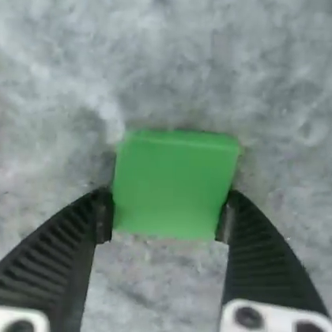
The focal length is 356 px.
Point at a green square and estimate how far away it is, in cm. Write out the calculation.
Pixel: (176, 178)
Edges: (114, 176), (229, 189)
Size in pixels = sqrt((229 - 114)^2 + (189 - 176)^2) = 116 px
Physical size ≈ 3.5 cm
Distance = focal length * physical size / size in pixels = 356 * 3.5 / 116 = 10.7 cm
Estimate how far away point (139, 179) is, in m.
0.109
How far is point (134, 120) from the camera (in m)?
0.108
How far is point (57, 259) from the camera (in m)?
0.091
